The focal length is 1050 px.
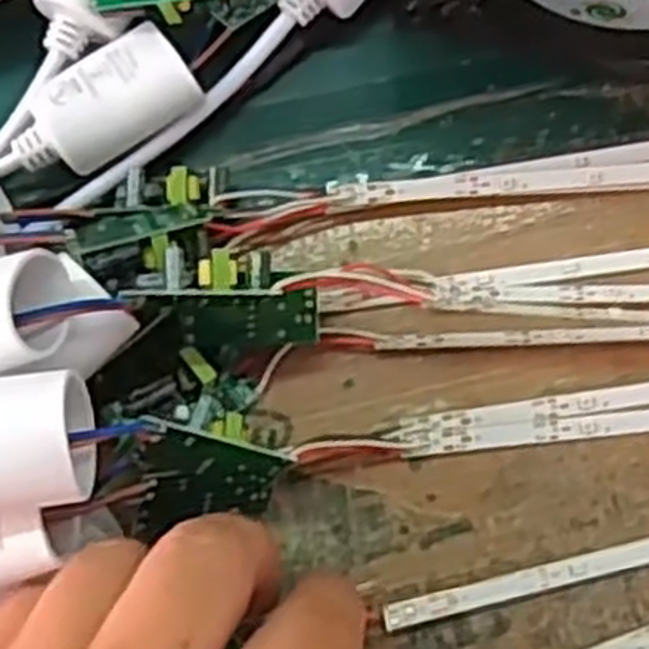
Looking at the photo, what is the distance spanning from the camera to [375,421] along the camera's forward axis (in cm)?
29.6

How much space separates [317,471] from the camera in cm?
29.4

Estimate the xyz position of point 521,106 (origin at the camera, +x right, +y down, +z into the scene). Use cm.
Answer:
(6.1, -6.7, 31.5)

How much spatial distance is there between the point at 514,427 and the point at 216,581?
0.333 ft

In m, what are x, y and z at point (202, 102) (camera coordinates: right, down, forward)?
(-0.036, -0.066, 0.308)

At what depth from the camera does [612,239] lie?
0.985 ft

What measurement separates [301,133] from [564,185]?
82mm

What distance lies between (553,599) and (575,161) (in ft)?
0.40

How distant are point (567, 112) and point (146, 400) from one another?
0.15 meters

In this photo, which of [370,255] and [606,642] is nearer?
[606,642]

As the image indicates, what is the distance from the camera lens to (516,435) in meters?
0.29

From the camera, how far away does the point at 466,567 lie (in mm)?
286

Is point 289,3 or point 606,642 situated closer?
point 606,642

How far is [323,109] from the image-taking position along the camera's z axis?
1.055ft

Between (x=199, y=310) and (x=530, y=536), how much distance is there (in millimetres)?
107

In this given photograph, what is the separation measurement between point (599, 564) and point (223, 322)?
119 millimetres

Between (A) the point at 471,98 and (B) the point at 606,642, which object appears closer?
(B) the point at 606,642

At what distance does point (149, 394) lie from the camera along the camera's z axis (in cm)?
28.5

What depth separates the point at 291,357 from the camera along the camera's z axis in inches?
11.77

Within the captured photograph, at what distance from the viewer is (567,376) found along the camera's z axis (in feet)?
0.96

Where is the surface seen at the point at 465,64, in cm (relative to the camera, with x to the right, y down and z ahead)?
(4.4, -8.2, 31.9)
